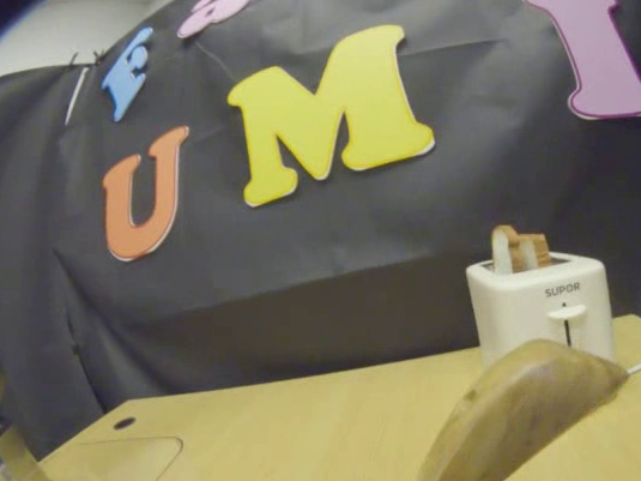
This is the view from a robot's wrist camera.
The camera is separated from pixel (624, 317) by 0.488 meters.
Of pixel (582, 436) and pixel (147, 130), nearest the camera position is pixel (582, 436).
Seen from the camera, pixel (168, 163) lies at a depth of 0.838 meters.
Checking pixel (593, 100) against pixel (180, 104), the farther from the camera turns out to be pixel (180, 104).
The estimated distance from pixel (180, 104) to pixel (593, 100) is 0.822 meters.
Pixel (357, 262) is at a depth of 0.632 meters.
